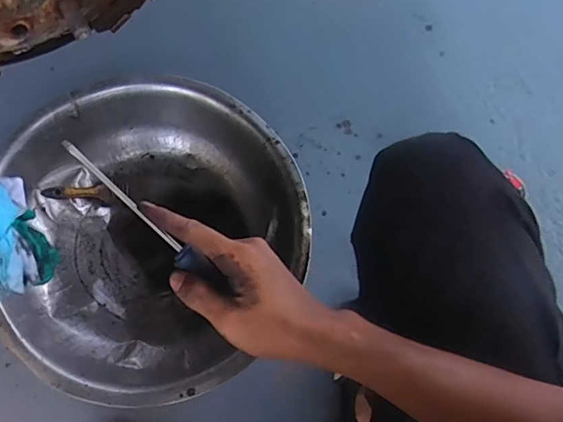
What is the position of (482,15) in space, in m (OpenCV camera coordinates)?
(0.369, -0.365, 0.945)

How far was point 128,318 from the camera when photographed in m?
0.779

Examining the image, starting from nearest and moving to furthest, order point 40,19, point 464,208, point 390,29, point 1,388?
point 40,19 < point 464,208 < point 1,388 < point 390,29

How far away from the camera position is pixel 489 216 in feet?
1.341

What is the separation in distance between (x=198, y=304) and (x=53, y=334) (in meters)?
0.480

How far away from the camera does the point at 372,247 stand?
0.458m

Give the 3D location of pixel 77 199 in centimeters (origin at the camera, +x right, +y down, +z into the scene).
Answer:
(-36.6, -2.1, 79.9)

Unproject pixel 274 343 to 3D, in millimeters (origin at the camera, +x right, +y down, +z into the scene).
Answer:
(-6, 94, 333)

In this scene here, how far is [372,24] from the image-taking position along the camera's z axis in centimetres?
101.7

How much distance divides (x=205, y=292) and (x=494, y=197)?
0.243 metres

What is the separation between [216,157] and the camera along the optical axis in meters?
0.846

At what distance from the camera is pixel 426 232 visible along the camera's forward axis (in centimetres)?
43.0

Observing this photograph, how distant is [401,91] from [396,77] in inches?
1.30

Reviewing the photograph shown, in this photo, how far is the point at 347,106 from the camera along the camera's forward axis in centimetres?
117.2

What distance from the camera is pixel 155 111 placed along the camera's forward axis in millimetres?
823

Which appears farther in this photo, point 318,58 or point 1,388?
point 318,58

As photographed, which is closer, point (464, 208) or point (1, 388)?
point (464, 208)

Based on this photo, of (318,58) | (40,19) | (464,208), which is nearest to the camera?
(40,19)

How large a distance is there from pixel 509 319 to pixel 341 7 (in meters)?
0.797

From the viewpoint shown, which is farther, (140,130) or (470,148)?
(140,130)

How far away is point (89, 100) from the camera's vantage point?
2.400 ft

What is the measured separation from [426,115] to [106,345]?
2.617 feet

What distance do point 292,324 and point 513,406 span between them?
0.152 metres
